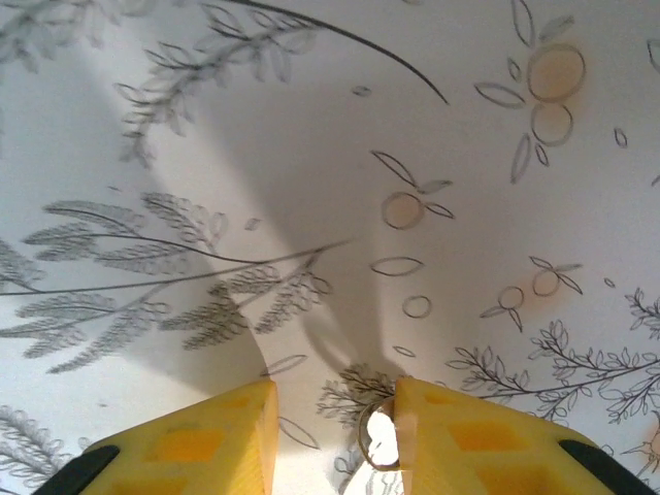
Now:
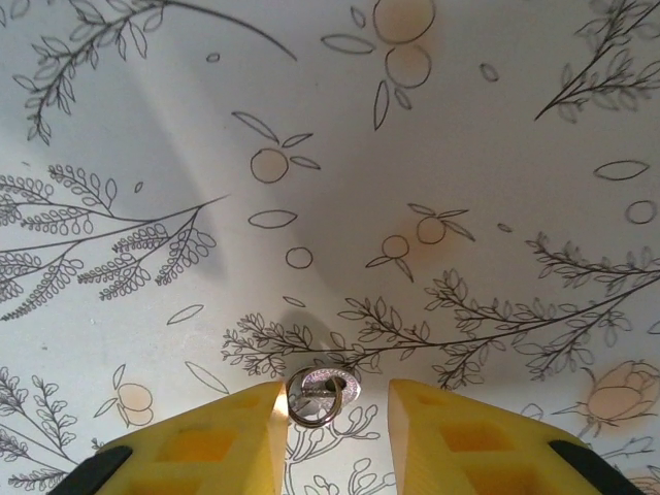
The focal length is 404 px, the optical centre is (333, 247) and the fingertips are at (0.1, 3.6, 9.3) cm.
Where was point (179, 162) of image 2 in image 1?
[304, 200]
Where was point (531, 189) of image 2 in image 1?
[638, 248]
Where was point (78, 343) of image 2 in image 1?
[147, 399]
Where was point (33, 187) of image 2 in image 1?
[119, 216]
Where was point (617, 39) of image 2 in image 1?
out of view
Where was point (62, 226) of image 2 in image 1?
[149, 264]
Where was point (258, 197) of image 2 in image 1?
[385, 243]
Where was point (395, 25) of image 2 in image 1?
[546, 82]
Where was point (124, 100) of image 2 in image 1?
[251, 126]
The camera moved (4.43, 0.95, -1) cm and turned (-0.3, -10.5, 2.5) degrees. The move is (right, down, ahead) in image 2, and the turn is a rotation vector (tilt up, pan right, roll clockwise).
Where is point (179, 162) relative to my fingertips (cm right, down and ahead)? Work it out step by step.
Match in image 1: (304, 200)
Lens distortion: small
With the camera's turn undone = (304, 200) rotated by (0.3, 10.5, -2.5) degrees = (376, 197)
Shift in x = 376 - 179 = 197 px
Pixels from centre = 376 - 333 = 43 px
Depth = (focal length × move right - pixels from centre × move ahead) / shift = (404 × 4.43 - 43 × (-1)) / 197 = (1789.72 - (-43)) / 197 = 1832.72 / 197 = 9.3 cm
Right of the camera = (x - centre x) × depth / focal length = (179 - 333) × 9.3 / 404 = -3.5 cm
Down from the camera = (y - centre y) × depth / focal length = (162 - 247) × 9.3 / 404 = -2.0 cm
From the fingertips = (right, down, depth) - fingertips = (-3.5, -2.0, 9.3) - (0.1, 3.6, 9.3) = (-3.6, -5.6, 0.0) cm
If I closed now, would that point be between the fingertips? no
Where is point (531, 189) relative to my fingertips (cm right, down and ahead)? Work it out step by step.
Match in image 1: (638, 248)
Lens distortion: small
With the camera's turn undone = (638, 248) rotated by (0.3, 10.5, -2.5) degrees = (774, 228)
Shift in x = 774 - 531 = 243 px
Pixels from centre = 774 - 333 = 441 px
Depth = (focal length × move right - pixels from centre × move ahead) / shift = (404 × 4.43 - 441 × (-1)) / 243 = (1789.72 - (-441)) / 243 = 2230.72 / 243 = 9.2 cm
Right of the camera = (x - centre x) × depth / focal length = (531 - 333) × 9.2 / 404 = 4.5 cm
Down from the camera = (y - centre y) × depth / focal length = (189 - 247) × 9.2 / 404 = -1.3 cm
From the fingertips = (right, down, depth) - fingertips = (4.5, -1.3, 9.2) - (0.1, 3.6, 9.3) = (4.4, -4.9, -0.1) cm
If I closed now, would that point be between the fingertips? no
